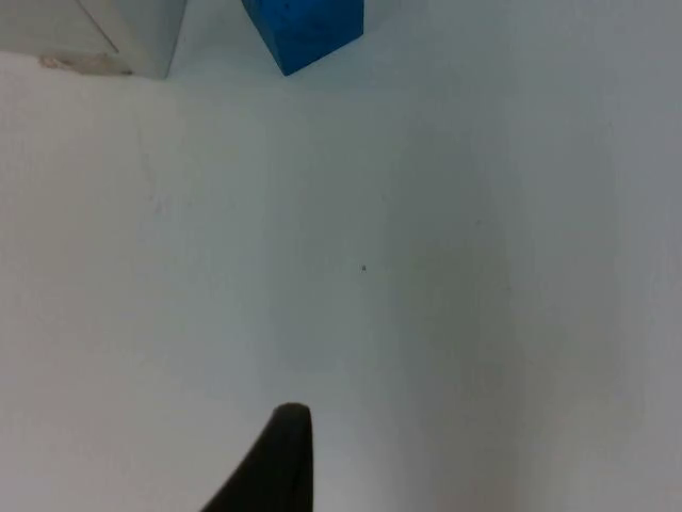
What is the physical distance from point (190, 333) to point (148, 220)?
2.54 inches

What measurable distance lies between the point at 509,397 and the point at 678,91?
0.182m

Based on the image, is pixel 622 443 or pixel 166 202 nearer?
pixel 622 443

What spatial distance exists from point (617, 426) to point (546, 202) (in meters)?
0.115

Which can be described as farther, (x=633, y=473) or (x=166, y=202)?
(x=166, y=202)

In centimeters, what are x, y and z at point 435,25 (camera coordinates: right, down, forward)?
(5.2, -13.5, 35.4)

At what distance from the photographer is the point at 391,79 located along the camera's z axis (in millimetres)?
350

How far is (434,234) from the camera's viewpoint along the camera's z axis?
0.334 metres

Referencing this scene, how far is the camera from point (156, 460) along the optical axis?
32.1 centimetres

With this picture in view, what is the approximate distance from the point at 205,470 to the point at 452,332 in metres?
0.139

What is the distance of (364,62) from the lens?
0.352 m

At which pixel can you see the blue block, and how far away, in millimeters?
(304, 26), 315 millimeters

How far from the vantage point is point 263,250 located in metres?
0.337

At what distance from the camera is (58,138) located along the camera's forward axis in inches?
13.94

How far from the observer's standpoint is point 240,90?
13.91 inches

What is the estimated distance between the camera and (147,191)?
34.6 cm

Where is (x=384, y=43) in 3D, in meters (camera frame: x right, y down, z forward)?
(0.024, -0.125, 0.354)
